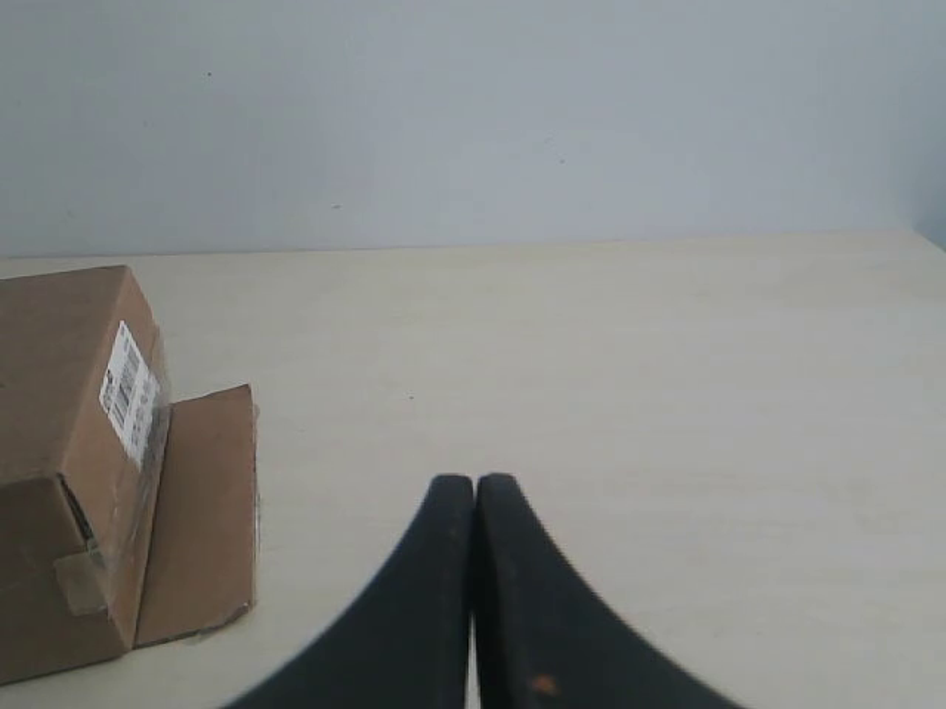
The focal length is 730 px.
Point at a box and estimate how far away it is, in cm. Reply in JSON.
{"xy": [129, 486], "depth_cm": 34.0}
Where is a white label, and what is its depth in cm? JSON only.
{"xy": [129, 384], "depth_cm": 36.9}
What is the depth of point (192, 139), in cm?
65.3
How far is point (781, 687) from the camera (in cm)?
30.8
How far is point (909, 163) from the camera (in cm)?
67.4
